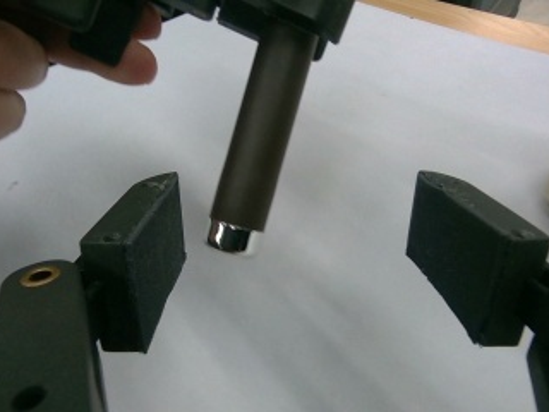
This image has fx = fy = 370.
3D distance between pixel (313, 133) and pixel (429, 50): 14.9 cm.
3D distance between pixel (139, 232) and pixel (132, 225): 0.2 cm.
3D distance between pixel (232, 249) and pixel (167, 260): 2.9 cm.
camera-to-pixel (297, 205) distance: 21.0 cm.
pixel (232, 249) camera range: 11.7 cm.
